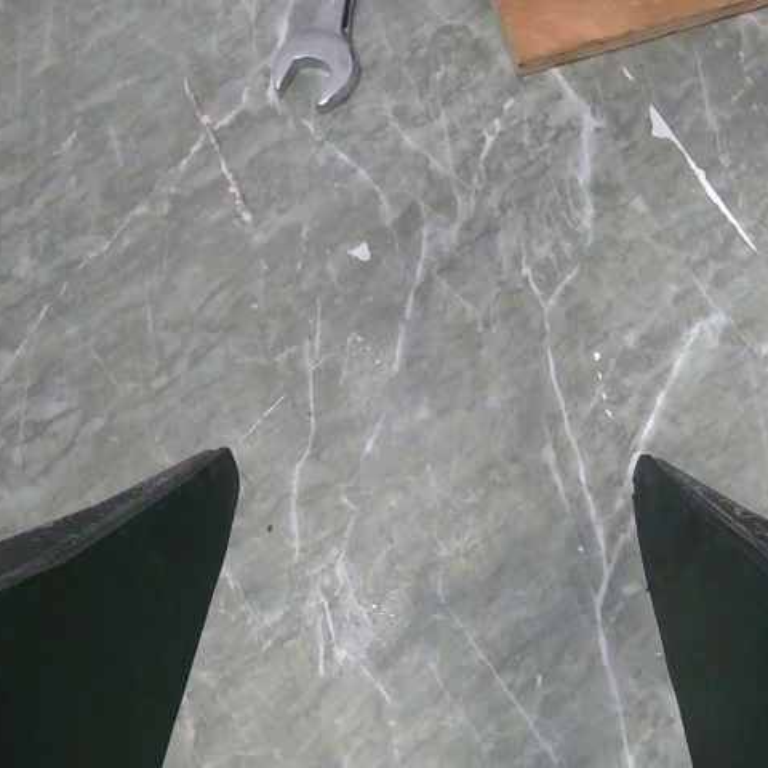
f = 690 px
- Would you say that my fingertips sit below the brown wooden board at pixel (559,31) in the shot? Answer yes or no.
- yes
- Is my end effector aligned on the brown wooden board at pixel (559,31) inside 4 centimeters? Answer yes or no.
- no
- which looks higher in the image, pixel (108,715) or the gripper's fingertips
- the gripper's fingertips
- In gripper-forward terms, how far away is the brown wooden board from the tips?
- 31.8 centimeters
